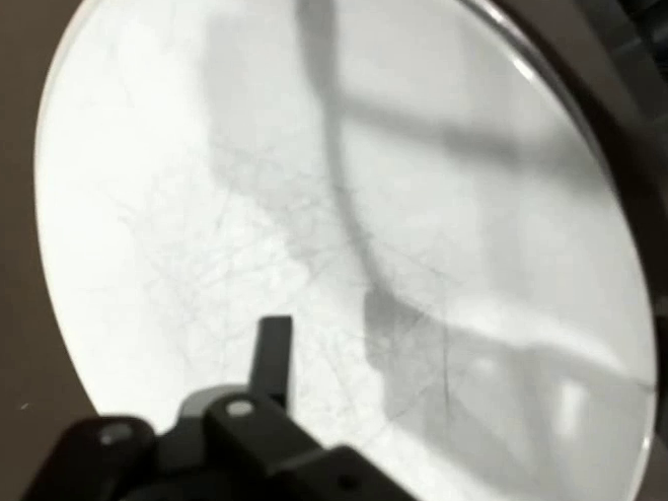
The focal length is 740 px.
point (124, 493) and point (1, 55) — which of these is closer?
point (124, 493)

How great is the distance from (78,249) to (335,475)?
17.3 centimetres

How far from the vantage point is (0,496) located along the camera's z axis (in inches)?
15.26

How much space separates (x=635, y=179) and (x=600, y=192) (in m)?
0.024

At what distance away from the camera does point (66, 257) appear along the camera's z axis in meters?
0.243

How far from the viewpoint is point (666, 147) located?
0.564 ft

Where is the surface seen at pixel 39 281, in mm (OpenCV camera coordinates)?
(-122, 13, 306)

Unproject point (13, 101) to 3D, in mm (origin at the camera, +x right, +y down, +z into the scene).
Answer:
(-118, -55, 277)

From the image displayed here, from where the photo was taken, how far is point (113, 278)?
242 mm

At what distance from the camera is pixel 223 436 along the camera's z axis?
11.0 cm

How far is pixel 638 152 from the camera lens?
0.173 meters

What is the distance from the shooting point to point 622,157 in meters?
0.175

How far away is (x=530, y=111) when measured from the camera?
0.529ft

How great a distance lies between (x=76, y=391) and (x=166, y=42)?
0.585 ft

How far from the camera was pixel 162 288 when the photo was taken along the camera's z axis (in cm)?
24.0

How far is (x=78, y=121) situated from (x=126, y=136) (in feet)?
0.050

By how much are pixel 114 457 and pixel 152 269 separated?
5.42 inches

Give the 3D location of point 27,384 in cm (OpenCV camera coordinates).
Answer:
(-14.0, 6.1, 33.7)

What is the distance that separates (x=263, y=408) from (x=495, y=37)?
9.4 centimetres
